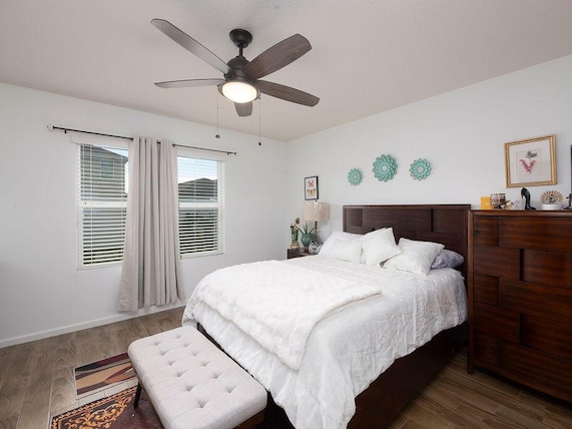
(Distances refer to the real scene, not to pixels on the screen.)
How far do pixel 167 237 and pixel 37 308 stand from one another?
56.8 inches

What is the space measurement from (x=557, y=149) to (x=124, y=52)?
3646 mm

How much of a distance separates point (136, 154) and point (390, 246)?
317 cm

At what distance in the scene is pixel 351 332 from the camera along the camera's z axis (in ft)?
4.82

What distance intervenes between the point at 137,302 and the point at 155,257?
0.59 m

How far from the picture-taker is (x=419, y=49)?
2.09 m

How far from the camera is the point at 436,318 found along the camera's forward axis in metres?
2.08

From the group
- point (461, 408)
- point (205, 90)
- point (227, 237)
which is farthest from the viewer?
point (227, 237)

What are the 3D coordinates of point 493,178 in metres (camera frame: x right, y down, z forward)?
(2.02, -0.35, 2.57)

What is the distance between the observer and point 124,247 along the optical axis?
11.1ft

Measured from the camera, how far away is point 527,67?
2.35 metres

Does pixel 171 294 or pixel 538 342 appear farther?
pixel 171 294

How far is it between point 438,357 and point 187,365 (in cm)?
194

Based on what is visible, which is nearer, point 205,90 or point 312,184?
point 205,90

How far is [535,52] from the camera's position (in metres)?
2.11

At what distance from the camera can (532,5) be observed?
1604 mm

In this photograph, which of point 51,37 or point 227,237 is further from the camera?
point 227,237

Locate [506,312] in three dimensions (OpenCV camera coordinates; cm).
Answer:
(169, 75, 202)

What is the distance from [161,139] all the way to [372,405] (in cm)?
365

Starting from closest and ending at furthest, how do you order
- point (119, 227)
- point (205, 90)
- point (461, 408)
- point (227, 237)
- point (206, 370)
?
point (206, 370)
point (461, 408)
point (205, 90)
point (119, 227)
point (227, 237)

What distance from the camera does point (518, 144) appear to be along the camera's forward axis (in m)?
2.40

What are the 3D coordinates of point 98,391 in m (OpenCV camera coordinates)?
(-1.42, 1.34, 2.12)

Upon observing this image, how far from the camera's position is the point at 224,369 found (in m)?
1.57
